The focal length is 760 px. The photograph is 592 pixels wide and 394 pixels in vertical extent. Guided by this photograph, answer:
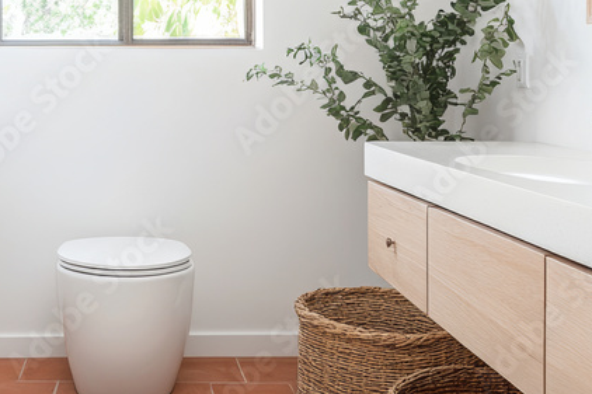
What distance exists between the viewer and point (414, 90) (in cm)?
246

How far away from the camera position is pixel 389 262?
2074 millimetres

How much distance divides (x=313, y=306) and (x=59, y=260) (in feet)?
2.83

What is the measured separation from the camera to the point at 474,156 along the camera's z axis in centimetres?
192

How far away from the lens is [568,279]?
1194mm

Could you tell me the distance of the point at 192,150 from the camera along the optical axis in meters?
2.84

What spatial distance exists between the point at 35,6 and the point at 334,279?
1.55m

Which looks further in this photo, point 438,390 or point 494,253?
point 438,390

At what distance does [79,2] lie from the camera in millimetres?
2818

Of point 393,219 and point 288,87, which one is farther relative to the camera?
point 288,87

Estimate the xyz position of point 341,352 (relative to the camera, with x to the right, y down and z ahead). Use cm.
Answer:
(12, 45, 236)

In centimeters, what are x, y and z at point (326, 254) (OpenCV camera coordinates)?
(10, 21, 299)

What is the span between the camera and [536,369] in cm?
130

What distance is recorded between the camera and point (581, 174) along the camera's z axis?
1778 mm

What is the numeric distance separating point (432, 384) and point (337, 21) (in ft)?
4.42

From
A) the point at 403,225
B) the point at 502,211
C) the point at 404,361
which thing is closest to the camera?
the point at 502,211

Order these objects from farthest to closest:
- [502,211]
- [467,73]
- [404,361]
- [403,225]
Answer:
[467,73]
[404,361]
[403,225]
[502,211]

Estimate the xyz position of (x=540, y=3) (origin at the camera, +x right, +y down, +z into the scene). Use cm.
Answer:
(69, -57, 232)

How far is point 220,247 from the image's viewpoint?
292cm

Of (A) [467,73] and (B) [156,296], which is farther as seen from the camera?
(A) [467,73]

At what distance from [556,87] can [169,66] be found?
1.30m

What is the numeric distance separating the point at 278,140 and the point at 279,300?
0.61m

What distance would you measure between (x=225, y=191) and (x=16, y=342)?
0.97 metres
